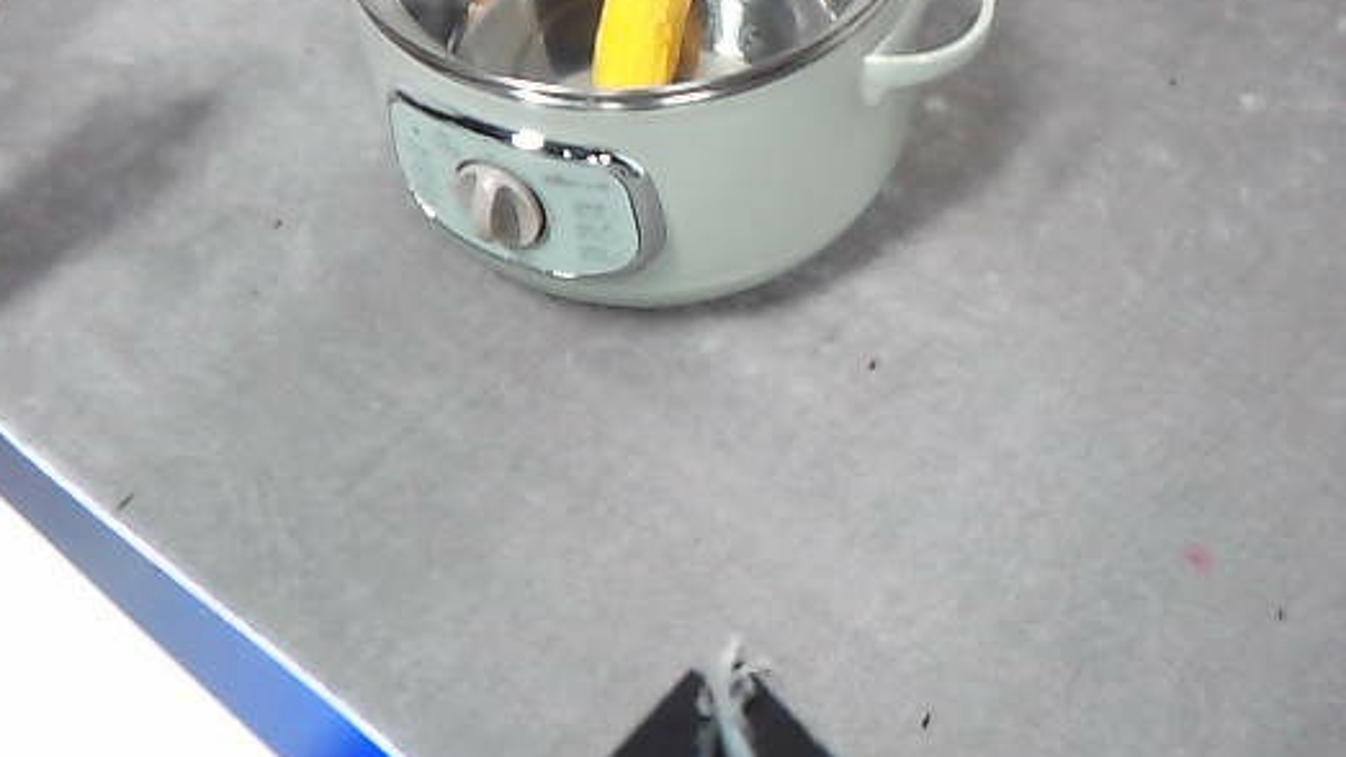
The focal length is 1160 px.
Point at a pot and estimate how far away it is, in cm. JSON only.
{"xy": [662, 145], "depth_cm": 44.0}
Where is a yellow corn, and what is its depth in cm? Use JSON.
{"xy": [647, 1], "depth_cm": 52.3}
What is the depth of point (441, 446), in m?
0.506
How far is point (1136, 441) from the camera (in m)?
0.500
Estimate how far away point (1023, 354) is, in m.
0.523
